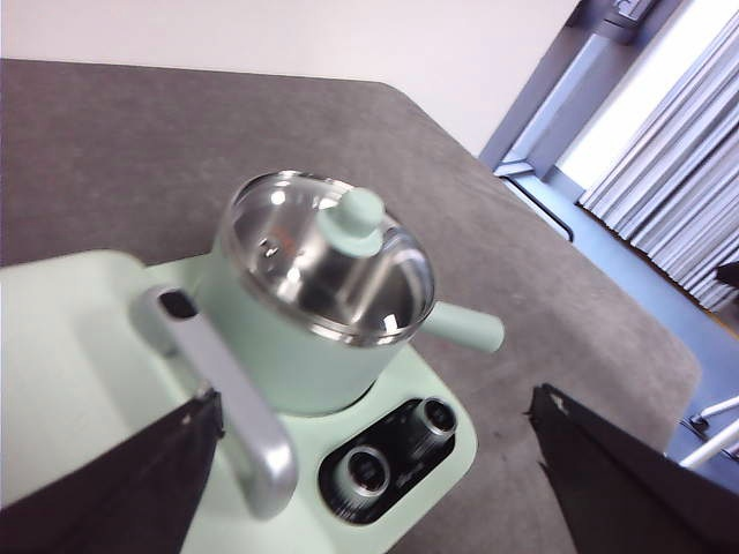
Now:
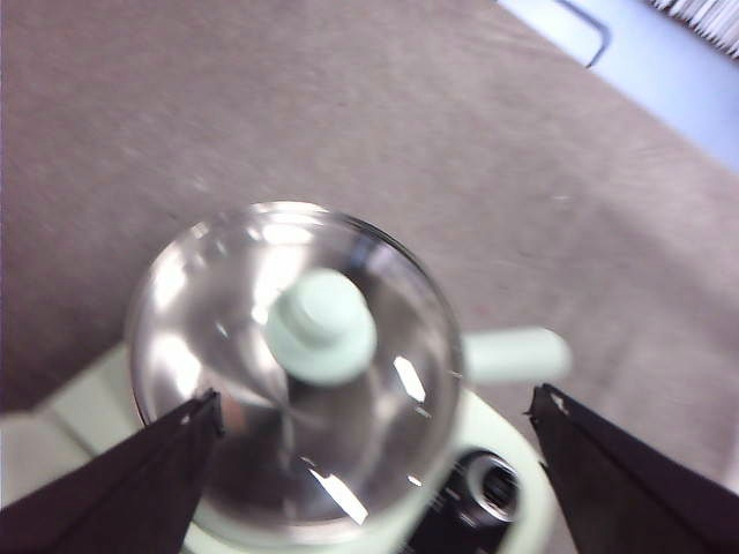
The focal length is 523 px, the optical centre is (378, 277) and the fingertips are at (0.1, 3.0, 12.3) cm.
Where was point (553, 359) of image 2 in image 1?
[492, 335]
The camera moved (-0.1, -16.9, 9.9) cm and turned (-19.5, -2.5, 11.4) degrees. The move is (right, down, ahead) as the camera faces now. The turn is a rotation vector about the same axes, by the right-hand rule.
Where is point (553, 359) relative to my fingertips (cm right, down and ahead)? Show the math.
Same point in image 1: (492, 335)
Lens distortion: small
With the camera's turn undone = (492, 335) rotated by (19.5, 2.5, -11.4) degrees = (511, 128)
Parallax in y = 128 - 359 = -231 px
Pixels from centre = 128 - 277 = -149 px
Depth = (focal length * move down - pixels from centre * move ahead) / parallax = (523 * (-16.9) - (-149) * 9.9) / (-231) = (-8838.7 - (-1475.1)) / (-231) = -7363.6 / (-231) = 31.9 cm
Right of the camera = (x - centre x) * depth / focal length = (553 - 378) * 31.9 / 523 = 10.7 cm
Down from the camera = (y - centre y) * depth / focal length = (359 - 277) * 31.9 / 523 = 5.0 cm
Offset = (right, down, depth) - fingertips = (10.7, 5.0, 31.9) - (0.1, 3.0, 12.3) = (10.6, 2.0, 19.6) cm
Between the fingers? no
